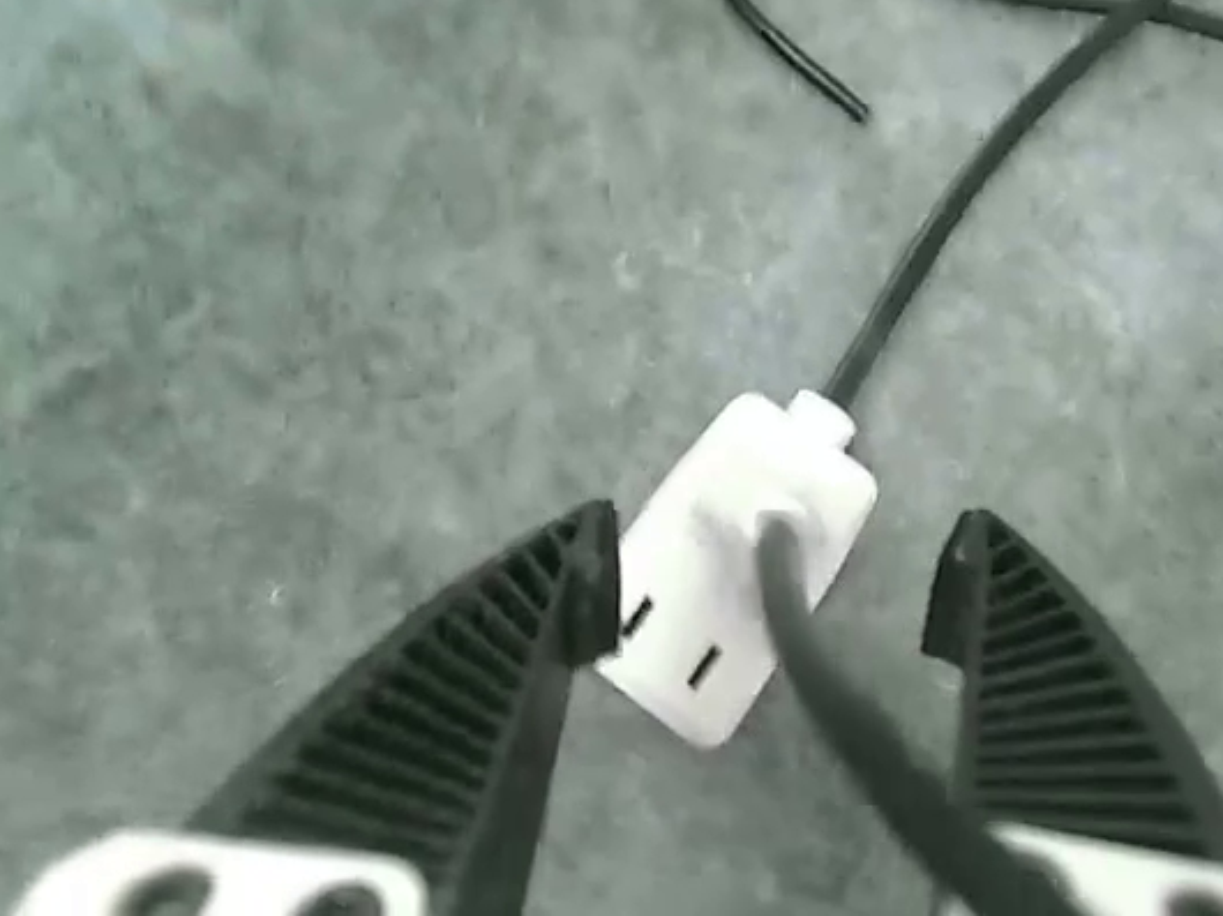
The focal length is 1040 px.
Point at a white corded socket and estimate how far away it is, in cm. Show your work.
Location: (695, 661)
Opposite edges: (634, 700), (830, 404)
Apparent size = sqrt((830 - 634)^2 + (700 - 404)^2) = 355 px
Real size: about 5.7 cm
Distance from the camera = focal length * real size / apparent size = 1040 * 5.7 / 355 = 16.7 cm
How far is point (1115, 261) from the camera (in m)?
0.20
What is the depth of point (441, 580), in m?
0.17
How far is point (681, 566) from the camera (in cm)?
15.6
